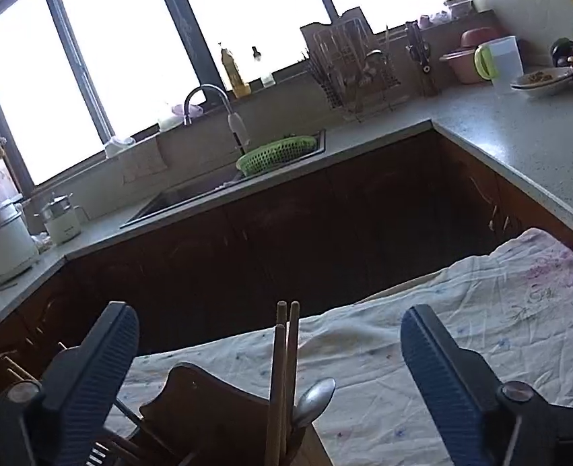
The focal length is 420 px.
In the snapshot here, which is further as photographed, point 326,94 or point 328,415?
point 326,94

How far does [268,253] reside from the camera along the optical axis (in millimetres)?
1378

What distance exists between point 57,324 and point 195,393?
134.4cm

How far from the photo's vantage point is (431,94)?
4.785 feet

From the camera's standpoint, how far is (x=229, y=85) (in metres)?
1.789

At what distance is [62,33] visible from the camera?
183.2cm

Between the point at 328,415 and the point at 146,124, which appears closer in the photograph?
the point at 328,415

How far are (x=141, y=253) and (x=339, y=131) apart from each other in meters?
0.849

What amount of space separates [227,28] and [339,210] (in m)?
1.106

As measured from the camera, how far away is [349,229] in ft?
4.332

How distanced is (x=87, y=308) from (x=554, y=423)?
67.31 inches

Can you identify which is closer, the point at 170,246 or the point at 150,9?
the point at 170,246

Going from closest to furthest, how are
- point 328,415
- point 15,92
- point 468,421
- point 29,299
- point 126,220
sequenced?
1. point 468,421
2. point 328,415
3. point 29,299
4. point 126,220
5. point 15,92

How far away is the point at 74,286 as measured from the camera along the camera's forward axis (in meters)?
1.488

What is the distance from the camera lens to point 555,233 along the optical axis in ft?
1.725

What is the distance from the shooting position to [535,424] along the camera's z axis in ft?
0.230

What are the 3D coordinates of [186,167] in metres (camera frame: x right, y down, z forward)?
(-0.457, -0.295, 1.842)

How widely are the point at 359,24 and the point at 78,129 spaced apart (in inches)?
62.27

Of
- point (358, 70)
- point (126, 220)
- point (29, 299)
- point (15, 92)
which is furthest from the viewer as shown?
point (15, 92)

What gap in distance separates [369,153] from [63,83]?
5.723ft

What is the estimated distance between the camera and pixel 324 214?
4.299ft

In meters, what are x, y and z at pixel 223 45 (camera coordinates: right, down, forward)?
(-0.275, -0.822, 1.684)

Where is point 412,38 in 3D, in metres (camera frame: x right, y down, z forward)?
(0.484, -0.721, 1.389)
